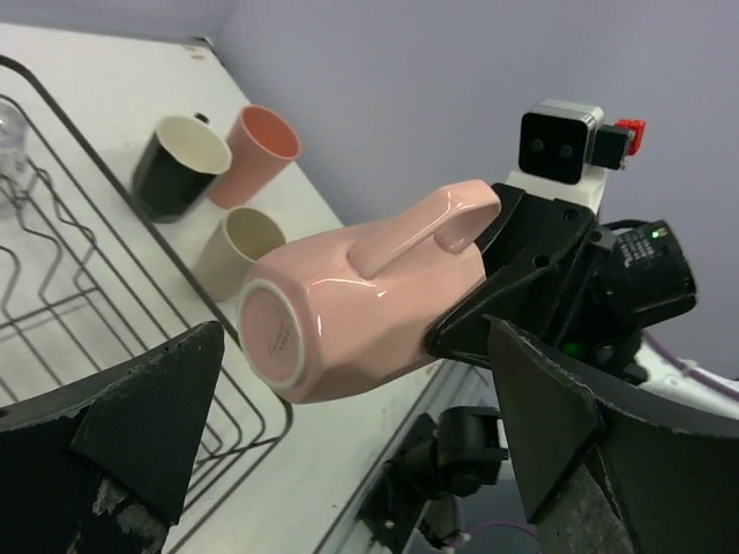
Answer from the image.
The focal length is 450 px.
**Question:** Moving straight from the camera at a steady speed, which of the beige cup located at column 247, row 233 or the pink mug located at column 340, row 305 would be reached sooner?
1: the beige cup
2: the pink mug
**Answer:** 2: the pink mug

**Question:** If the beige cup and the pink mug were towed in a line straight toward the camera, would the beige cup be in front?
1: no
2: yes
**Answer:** 1: no

